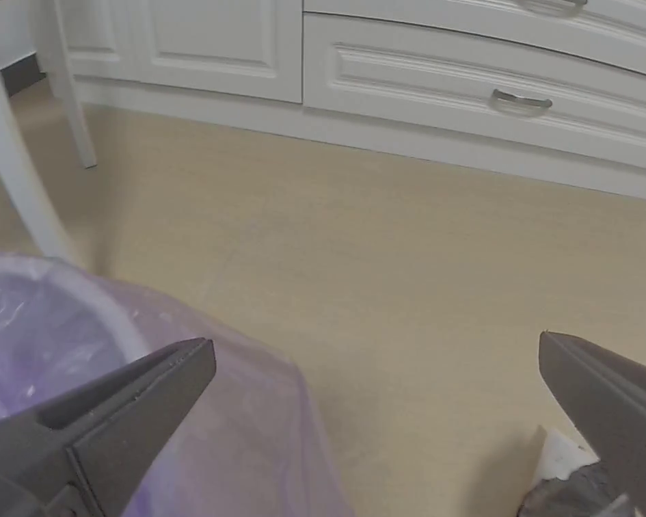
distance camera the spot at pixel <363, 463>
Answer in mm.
About 334 mm from the camera.
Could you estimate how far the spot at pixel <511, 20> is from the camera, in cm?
I'd estimate 40.5 cm.
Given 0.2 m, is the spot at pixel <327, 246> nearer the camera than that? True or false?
False.
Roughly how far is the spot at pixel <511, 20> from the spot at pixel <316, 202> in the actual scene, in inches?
About 17.0 in apart.
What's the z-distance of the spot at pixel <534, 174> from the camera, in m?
I'd estimate 0.614 m.
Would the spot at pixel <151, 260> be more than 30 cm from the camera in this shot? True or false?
True.
